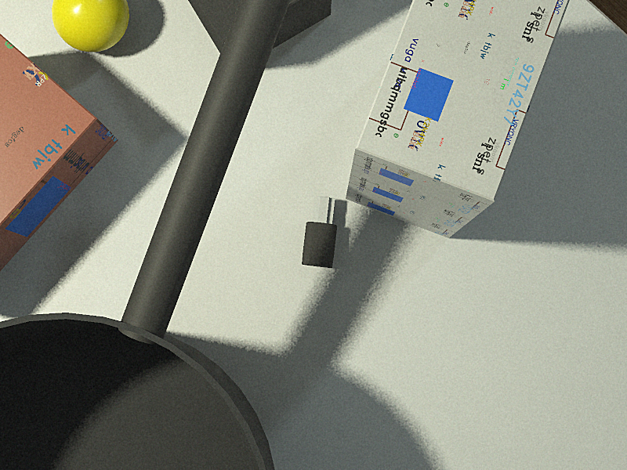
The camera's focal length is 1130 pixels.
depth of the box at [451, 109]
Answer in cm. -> It's about 48.1 centimetres away.
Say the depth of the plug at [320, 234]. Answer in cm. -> 63.4 centimetres or so.
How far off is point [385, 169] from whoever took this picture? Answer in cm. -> Looks like 50.3 centimetres.
